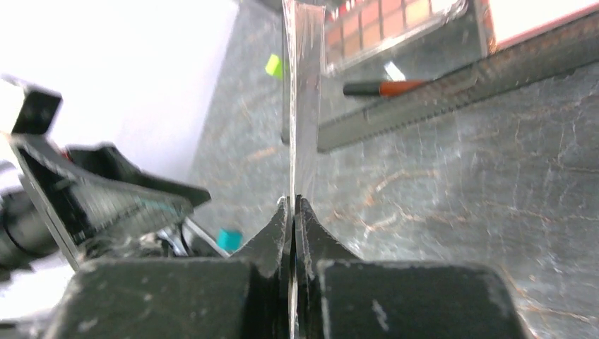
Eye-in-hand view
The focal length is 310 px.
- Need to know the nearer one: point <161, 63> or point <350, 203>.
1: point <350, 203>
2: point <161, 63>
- 1: point <350, 203>
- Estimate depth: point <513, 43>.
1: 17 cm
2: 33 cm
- 1: 17 cm
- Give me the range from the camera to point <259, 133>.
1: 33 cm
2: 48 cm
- 2: 48 cm
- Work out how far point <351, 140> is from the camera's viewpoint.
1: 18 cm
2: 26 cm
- 2: 26 cm
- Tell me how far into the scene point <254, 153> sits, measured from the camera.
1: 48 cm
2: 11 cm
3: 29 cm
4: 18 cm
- 1: 48 cm
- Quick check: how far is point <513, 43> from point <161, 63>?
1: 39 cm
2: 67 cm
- 2: 67 cm
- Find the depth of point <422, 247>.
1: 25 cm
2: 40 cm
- 1: 25 cm
